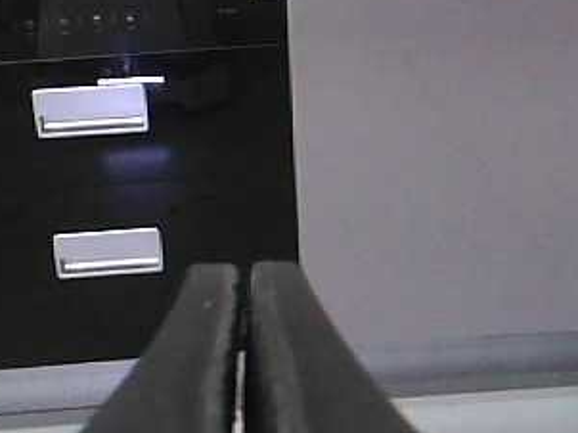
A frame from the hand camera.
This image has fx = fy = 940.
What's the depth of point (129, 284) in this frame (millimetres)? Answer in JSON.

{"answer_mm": 1513}

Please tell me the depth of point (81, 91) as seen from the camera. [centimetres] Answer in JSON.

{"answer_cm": 135.7}

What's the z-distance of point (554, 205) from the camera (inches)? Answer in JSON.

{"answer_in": 58.8}

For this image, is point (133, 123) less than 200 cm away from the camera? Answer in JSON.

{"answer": true}

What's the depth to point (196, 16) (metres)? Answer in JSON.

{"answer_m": 1.317}

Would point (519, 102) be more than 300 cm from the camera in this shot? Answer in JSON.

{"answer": false}

